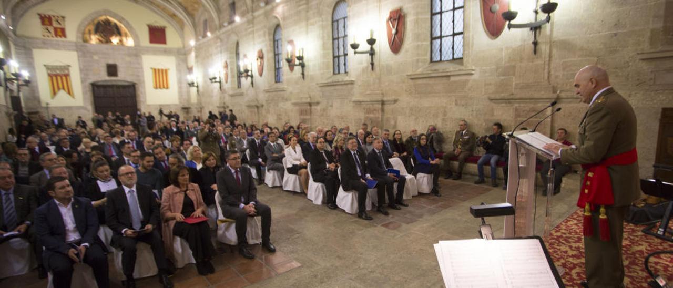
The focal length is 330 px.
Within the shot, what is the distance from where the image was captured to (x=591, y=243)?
2645 mm

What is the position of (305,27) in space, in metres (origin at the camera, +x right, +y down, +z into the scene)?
(-1.18, -4.41, 12.43)

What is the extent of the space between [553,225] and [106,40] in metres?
25.5

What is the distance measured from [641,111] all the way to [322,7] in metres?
9.34

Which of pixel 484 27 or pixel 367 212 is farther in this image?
pixel 484 27

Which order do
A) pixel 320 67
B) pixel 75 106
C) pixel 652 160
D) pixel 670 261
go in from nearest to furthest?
1. pixel 670 261
2. pixel 652 160
3. pixel 320 67
4. pixel 75 106

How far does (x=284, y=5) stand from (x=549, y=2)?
9911mm

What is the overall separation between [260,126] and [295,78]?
3.68 meters

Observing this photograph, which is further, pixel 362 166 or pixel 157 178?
pixel 362 166

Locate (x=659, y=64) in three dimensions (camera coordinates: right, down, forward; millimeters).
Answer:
(5312, -1310, 5418)

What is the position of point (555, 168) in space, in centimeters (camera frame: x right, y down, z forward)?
(415, 46, 625)

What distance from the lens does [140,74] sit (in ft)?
73.1

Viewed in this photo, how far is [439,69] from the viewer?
8398 mm

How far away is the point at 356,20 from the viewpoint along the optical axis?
1023 centimetres

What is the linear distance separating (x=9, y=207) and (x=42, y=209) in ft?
3.37

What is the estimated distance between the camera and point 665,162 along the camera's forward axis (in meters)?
5.48

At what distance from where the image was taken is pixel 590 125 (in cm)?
250

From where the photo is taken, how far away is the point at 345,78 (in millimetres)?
11047

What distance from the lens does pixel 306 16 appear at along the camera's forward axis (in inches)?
485

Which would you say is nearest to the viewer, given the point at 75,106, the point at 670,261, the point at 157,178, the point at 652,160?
the point at 670,261

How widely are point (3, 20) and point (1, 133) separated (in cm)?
769

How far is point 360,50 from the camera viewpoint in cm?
1029

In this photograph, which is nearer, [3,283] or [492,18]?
[3,283]
